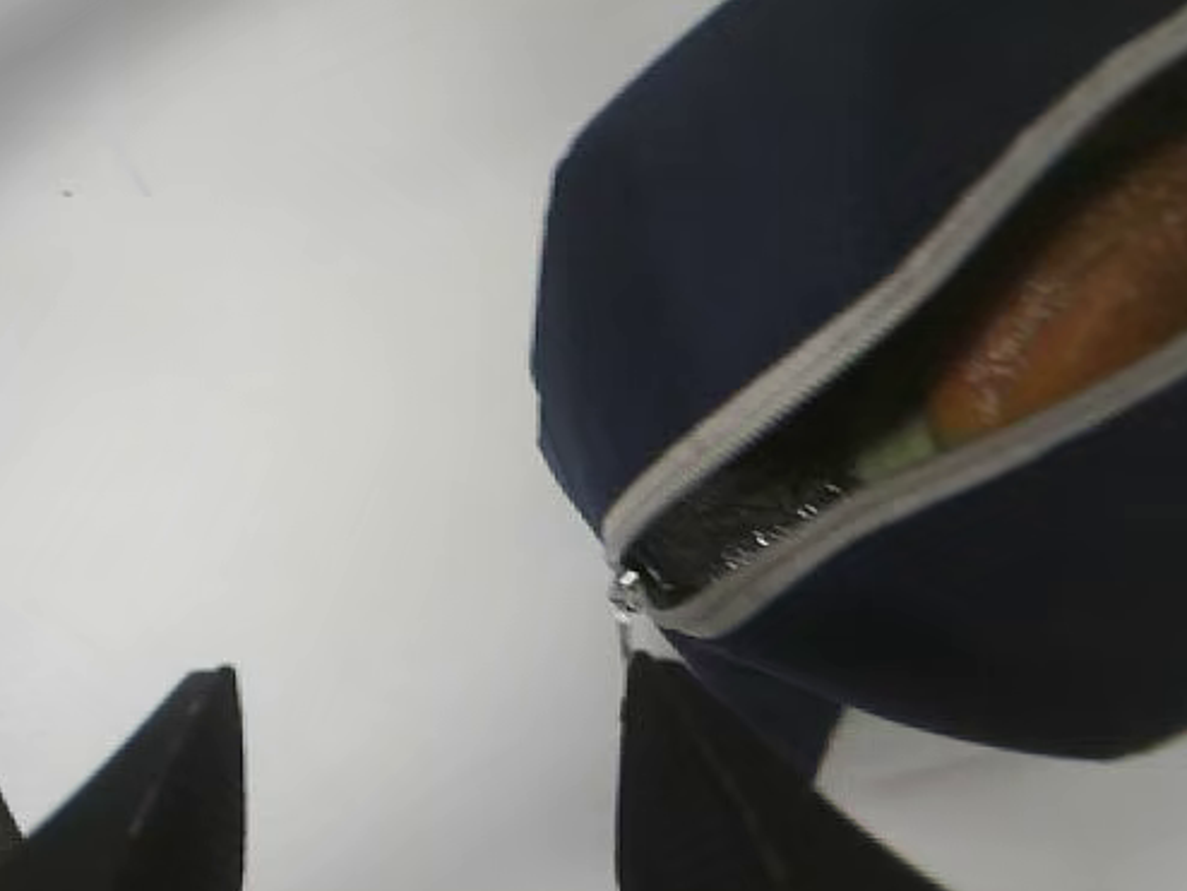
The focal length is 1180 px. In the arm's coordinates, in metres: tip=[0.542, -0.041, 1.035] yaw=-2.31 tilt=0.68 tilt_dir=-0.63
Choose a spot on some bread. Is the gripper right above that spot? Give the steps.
Bread: at (1082, 291)
Spot straight below the gripper: (484, 782)
Offset right in the image ≈ 0.139 m
Offset up in the image ≈ 0.103 m
Image right, in the arm's axes = (cos(yaw), sin(yaw)) = (cos(-2.31), sin(-2.31)) = (-0.674, -0.739)
Image up, in the arm's axes = (-sin(yaw), cos(yaw)) = (0.739, -0.674)
Move = offset right · image right + offset up · image up = 0.139 · (-0.674, -0.739) + 0.103 · (0.739, -0.674) = (-0.018, -0.172) m
New position = tip + move = (0.542, -0.041) + (-0.018, -0.172) = (0.524, -0.213) m
Length of the move = √((-0.018)² + (-0.172)²) = 0.173 m
Lined up (within 0.02 m)? 0.173 ≥ 0.02, so no
